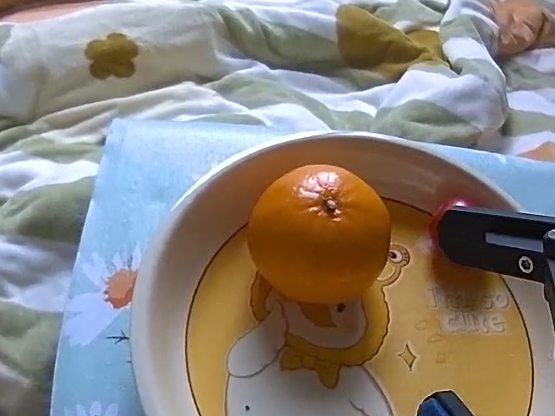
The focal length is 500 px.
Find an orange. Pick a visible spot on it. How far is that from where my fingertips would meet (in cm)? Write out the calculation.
Where the fingertips would meet: pixel (206, 379), depth ≈ 13.1 cm
Orange: pixel (316, 230), depth ≈ 18.2 cm
Forward = object depth − fingertip depth = 18.2 − 13.1 = 5.1 cm
Right of the fingertips ≈ 4.1 cm
Down from the fingertips ≈ -4.1 cm
Total distance = √(forward² + right² + down²) = √(5.1² + 4.1² + (-4.1)²) = 7.7 cm
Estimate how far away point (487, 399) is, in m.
0.189
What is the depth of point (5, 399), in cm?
37.9
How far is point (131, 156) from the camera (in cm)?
27.1
